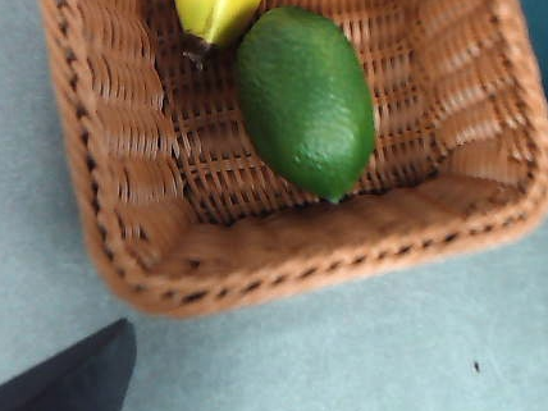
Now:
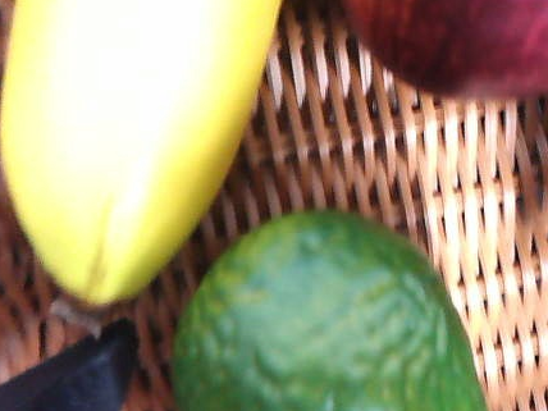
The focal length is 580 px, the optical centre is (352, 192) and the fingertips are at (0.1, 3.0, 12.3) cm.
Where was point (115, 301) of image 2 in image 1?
[214, 42]
